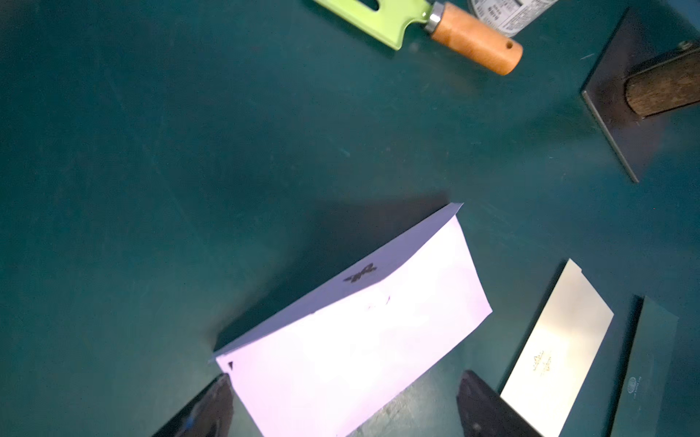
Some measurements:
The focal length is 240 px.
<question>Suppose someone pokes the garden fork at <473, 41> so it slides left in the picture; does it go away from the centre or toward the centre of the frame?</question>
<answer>toward the centre</answer>
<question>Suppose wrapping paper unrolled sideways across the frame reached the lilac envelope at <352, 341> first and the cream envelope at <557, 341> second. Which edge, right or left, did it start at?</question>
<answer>left</answer>
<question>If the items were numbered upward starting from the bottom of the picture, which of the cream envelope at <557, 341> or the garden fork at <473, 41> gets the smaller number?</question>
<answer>the cream envelope</answer>
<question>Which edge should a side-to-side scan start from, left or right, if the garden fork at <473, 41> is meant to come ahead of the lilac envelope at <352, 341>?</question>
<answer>right</answer>
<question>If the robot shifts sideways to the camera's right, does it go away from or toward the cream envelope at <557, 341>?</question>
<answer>toward</answer>
